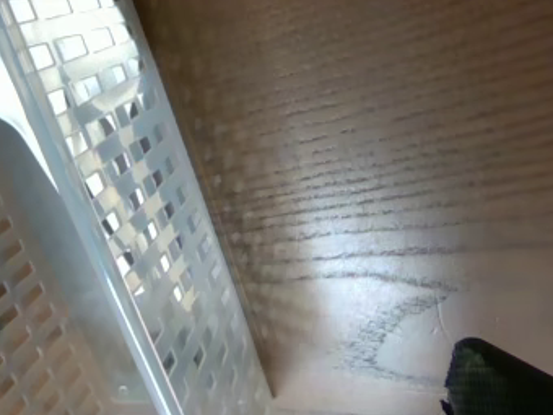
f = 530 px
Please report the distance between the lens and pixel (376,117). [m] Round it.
~0.21 m

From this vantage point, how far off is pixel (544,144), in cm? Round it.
~20 cm

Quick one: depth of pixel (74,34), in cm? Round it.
~16 cm

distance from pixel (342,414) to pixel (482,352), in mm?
~197 mm

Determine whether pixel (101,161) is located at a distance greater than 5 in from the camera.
Yes

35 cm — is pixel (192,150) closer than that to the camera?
Yes

